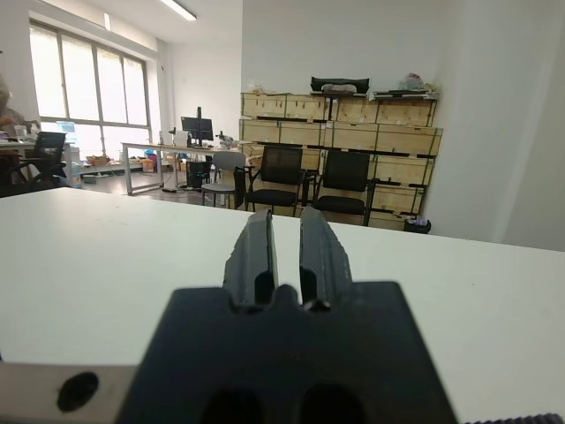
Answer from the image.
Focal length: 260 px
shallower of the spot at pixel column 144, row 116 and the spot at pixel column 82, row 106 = The spot at pixel column 82, row 106
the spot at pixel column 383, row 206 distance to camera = 2.80m
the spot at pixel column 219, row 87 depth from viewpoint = 4.46m
